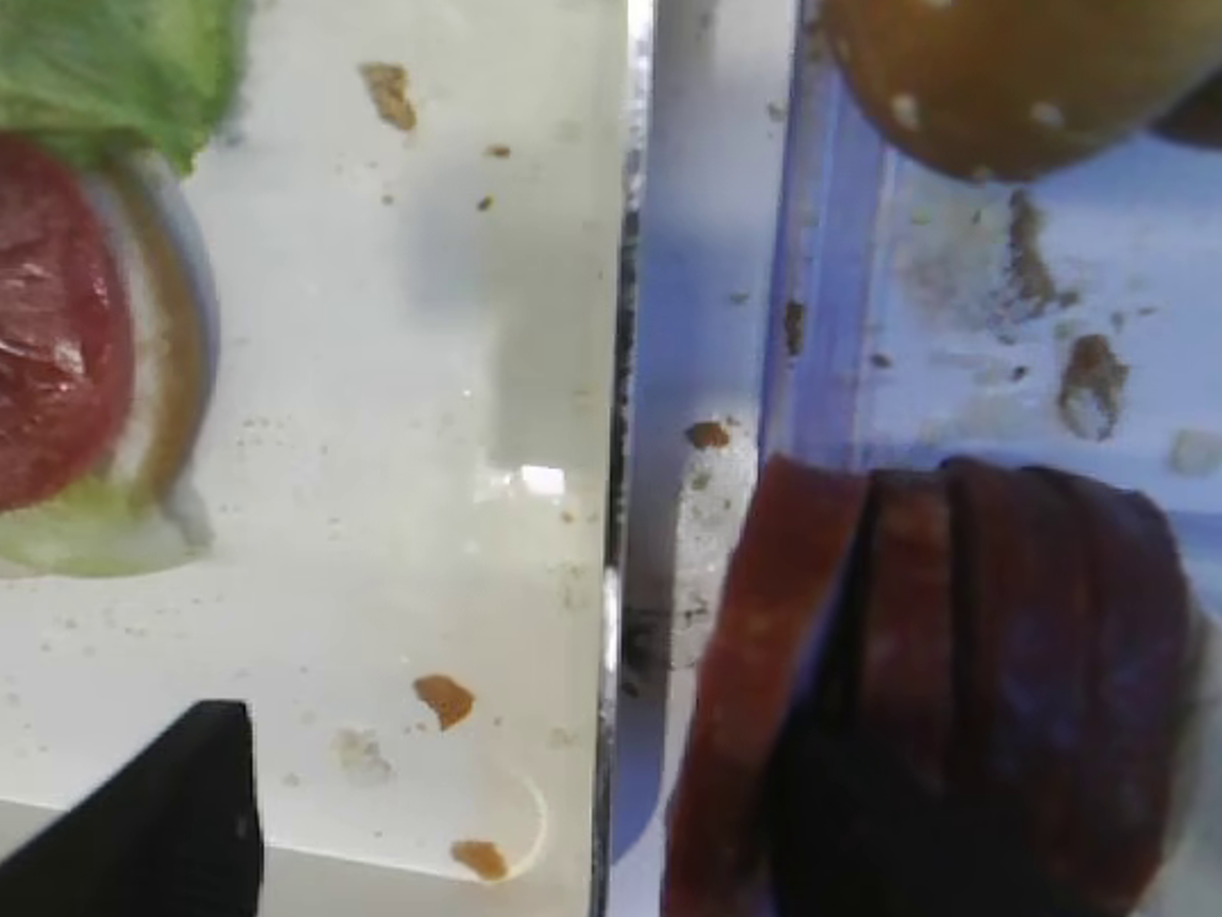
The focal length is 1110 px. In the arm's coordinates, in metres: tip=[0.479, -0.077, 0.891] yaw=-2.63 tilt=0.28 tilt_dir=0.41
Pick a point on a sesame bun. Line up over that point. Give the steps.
Sesame bun: at (991, 51)
Going straight down, the gripper lands at: (609, 591)
Offset right in the image ≈ 0.037 m
Offset up in the image ≈ 0.073 m
Image right, in the arm's axes = (cos(yaw), sin(yaw)) = (cos(-2.63), sin(-2.63)) = (-0.872, -0.490)
Image up, in the arm's axes = (-sin(yaw), cos(yaw)) = (0.490, -0.872)
Move = offset right × image right + offset up × image up = 0.037 × (-0.872, -0.490) + 0.073 × (0.490, -0.872) = (0.004, -0.082) m
Target = tip + move = (0.479, -0.077) + (0.004, -0.082) = (0.483, -0.159) m
Length of the move = √(0.004² + (-0.082)²) = 0.082 m
Lined up to begin with (within 0.02 m)? 0.082 ≥ 0.02, so no
